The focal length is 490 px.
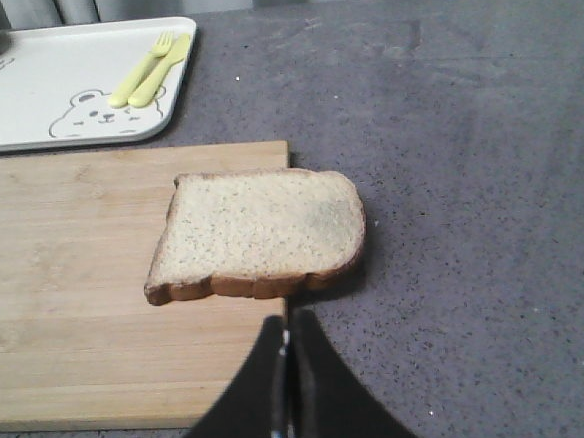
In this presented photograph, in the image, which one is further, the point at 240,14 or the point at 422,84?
the point at 240,14

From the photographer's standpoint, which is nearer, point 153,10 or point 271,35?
point 271,35

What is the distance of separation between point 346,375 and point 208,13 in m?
0.678

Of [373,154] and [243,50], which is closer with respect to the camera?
[373,154]

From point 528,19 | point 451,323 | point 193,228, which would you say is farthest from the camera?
point 528,19

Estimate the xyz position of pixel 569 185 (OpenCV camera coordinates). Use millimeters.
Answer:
(209, -25, 377)

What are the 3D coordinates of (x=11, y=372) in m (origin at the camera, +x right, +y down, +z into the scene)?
(-0.162, 0.089, 0.285)

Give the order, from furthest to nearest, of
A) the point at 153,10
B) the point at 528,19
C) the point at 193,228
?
the point at 153,10 → the point at 528,19 → the point at 193,228

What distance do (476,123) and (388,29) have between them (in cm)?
20.9

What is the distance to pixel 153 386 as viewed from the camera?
271mm

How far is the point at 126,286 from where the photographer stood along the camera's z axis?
0.324 meters

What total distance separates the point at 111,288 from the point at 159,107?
24.1 centimetres

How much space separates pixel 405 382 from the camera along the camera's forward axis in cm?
27.7

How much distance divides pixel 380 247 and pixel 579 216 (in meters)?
0.142

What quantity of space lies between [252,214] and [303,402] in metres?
0.259

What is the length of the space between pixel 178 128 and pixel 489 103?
296 millimetres

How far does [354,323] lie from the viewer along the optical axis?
12.07 inches

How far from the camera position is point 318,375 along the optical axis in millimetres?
84

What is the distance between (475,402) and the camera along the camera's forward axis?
0.874 feet

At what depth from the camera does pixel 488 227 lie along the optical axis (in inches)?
13.93

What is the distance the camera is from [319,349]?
9.3 centimetres

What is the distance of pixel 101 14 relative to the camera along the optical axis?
27.48 inches

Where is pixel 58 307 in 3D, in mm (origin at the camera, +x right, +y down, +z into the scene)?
(-149, 57, 316)
